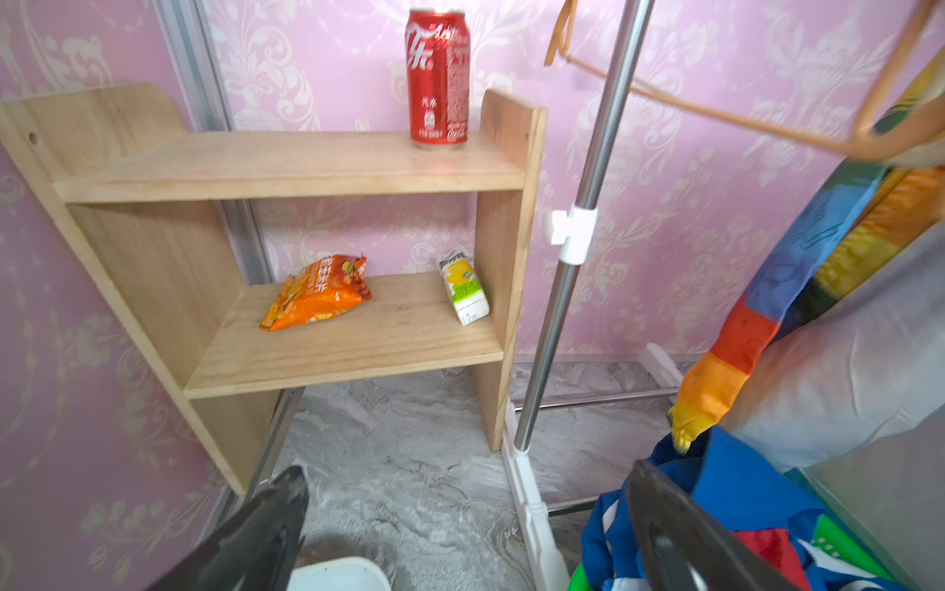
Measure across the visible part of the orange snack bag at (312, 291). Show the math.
Real size ≈ 8.2 cm
Opposite edges: (307, 266), (318, 321)
Size in the image = √((318 - 307)² + (321 - 266)²) = 56 px
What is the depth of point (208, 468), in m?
0.483
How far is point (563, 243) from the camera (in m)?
0.308
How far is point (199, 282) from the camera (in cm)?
41.3
